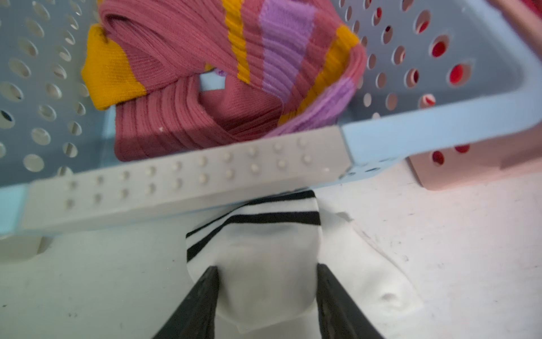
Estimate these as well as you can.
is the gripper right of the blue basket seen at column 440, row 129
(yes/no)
No

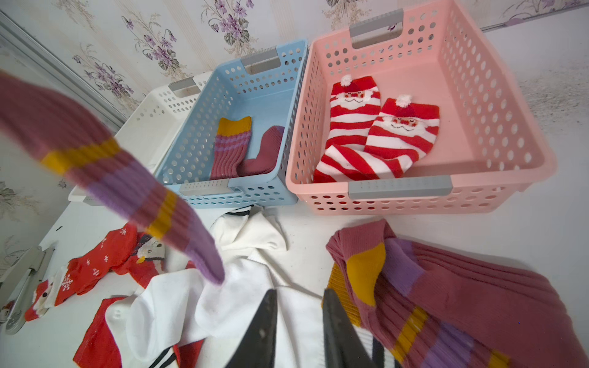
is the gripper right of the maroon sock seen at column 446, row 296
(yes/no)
No

